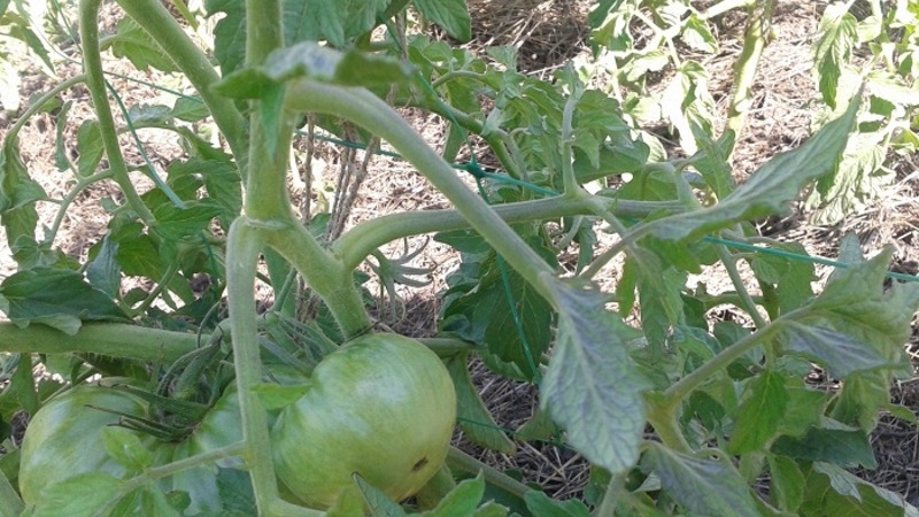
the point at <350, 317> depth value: 27.7 in.
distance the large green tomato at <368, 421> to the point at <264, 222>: 3.8 in.
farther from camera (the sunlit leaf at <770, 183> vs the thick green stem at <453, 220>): The thick green stem.
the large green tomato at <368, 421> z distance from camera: 24.8 in.
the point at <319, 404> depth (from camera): 25.0 in.
